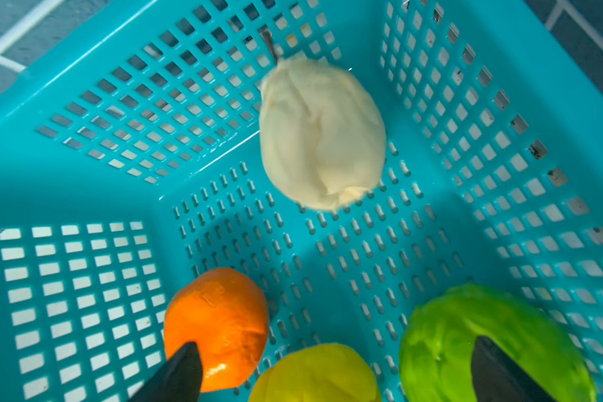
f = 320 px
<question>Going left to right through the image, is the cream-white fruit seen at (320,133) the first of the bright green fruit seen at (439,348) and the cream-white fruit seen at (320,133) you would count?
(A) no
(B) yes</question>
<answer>B</answer>
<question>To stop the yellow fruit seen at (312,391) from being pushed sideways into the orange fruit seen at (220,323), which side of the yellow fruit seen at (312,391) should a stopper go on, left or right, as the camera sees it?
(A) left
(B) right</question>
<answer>A</answer>
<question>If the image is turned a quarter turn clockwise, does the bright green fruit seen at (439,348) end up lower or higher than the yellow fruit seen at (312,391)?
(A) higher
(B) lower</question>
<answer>B</answer>
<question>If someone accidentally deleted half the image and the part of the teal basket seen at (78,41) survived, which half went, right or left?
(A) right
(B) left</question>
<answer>A</answer>
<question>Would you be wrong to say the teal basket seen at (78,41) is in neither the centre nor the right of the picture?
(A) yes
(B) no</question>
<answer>B</answer>
